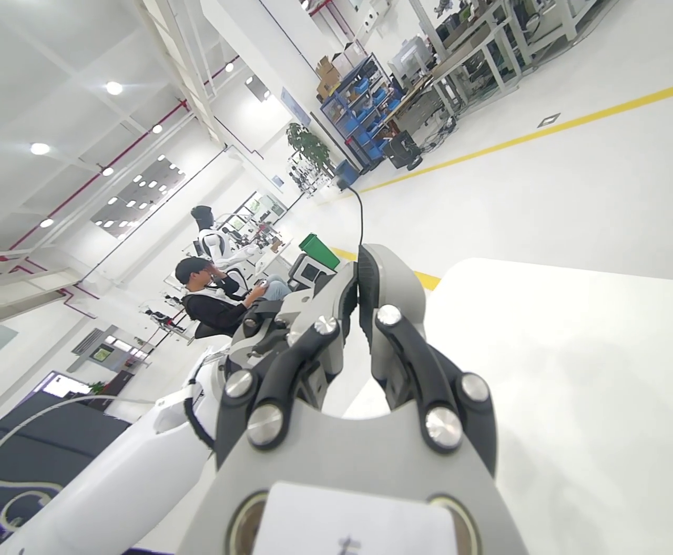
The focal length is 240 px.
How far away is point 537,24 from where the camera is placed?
259.8cm

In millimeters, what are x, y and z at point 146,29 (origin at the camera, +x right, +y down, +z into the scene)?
(-3607, -3955, 3998)

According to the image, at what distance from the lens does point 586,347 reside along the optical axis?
272 mm

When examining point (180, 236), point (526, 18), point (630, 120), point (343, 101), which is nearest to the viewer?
point (630, 120)

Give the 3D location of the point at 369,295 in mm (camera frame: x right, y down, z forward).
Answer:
(6, 16, 104)

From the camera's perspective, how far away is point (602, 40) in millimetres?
2088

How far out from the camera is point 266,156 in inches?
258.00

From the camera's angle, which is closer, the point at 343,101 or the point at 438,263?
the point at 438,263

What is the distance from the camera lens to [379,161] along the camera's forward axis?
194.65 inches

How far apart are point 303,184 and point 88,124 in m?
4.187

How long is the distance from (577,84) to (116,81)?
692.0cm

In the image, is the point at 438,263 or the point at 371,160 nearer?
the point at 438,263

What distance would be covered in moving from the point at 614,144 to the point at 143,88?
7.440 meters

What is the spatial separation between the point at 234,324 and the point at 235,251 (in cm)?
97.7

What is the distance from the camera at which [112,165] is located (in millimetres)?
5474

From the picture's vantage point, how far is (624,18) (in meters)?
2.067

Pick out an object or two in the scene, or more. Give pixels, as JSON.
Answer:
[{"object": "zip tie", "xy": [363, 220]}]

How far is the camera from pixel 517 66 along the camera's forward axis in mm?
2792
